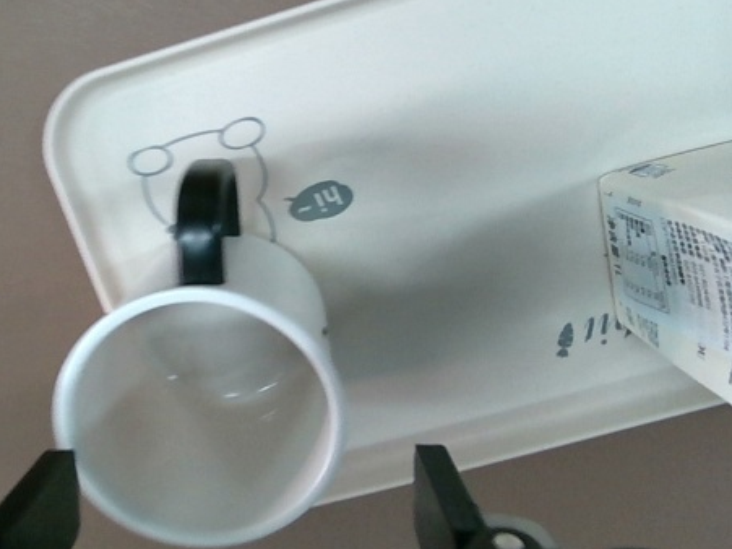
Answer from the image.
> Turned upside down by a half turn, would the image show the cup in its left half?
no
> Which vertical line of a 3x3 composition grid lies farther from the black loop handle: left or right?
right
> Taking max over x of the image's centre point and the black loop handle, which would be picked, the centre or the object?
the centre
